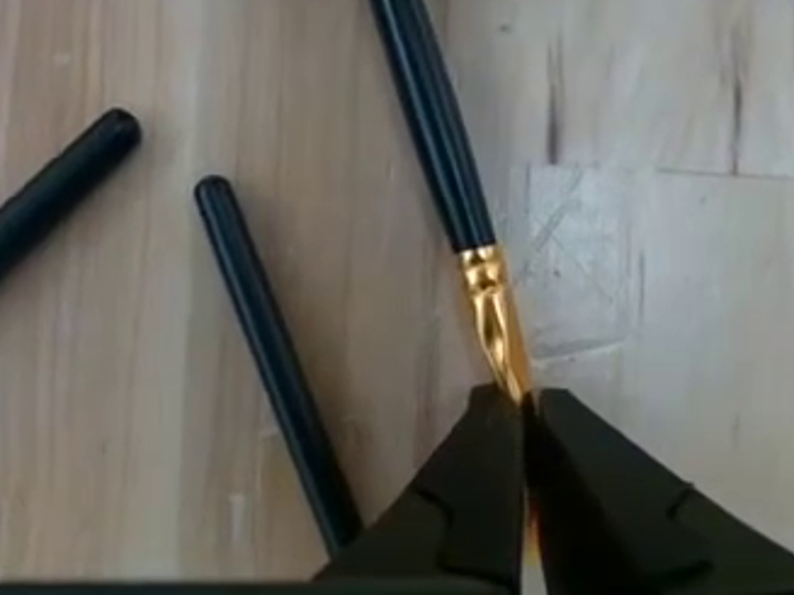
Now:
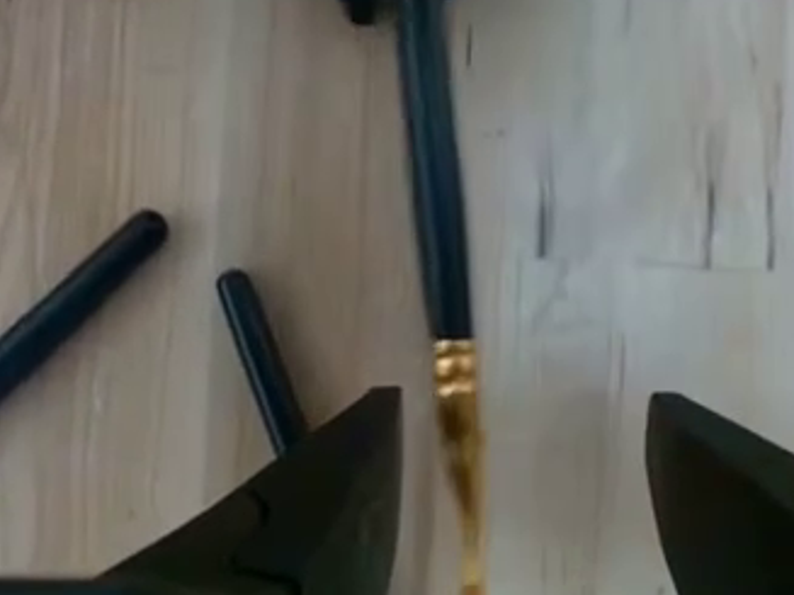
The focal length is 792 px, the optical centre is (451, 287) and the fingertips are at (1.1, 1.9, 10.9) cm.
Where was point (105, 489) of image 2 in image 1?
[75, 416]
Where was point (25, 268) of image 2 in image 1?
out of view
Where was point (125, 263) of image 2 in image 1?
[93, 168]
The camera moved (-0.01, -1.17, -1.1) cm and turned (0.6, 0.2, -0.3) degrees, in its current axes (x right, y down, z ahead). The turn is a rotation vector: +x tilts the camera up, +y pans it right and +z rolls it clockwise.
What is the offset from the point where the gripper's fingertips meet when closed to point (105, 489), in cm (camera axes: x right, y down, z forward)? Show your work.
In image 1: (75, 416)
Lens distortion: small
With the camera's turn undone = (75, 416) rotated by (-0.6, -0.2, 0.3) degrees = (70, 423)
Shift in y = 423 - 489 = -66 px
Pixels from centre = 423 - 287 = 136 px
Depth = (focal length * move down - pixels from centre * move ahead) / shift = (792 * (-1.17) - 136 * (-1.1)) / (-66) = (-926.64 - (-149.6)) / (-66) = -777.04 / (-66) = 11.8 cm
Right of the camera = (x - centre x) * depth / focal length = (105 - 451) * 11.8 / 792 = -5.2 cm
Down from the camera = (y - centre y) * depth / focal length = (489 - 287) * 11.8 / 792 = 3.0 cm
From the fingertips = (right, down, depth) - fingertips = (-5.2, 3.0, 11.8) - (1.1, 1.9, 10.9) = (-6.3, 1.1, 0.9) cm
Would closing now pinch that exact spot? no
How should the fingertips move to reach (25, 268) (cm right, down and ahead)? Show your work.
In image 1: out of view, so can't triangulate
Estimated depth ~ 11.8 cm
Right of the camera = (x - centre x) * depth / focal length = (25 - 451) * 11.8 / 792 = -6.3 cm
Down from the camera = (y - centre y) * depth / focal length = (268 - 287) * 11.8 / 792 = -0.3 cm
From the fingertips = (right, down, depth) - fingertips = (-6.3, -0.3, 11.8) - (1.1, 1.9, 10.9) = (-7.4, -2.2, 0.9) cm
Would closing now pinch that exact spot? no
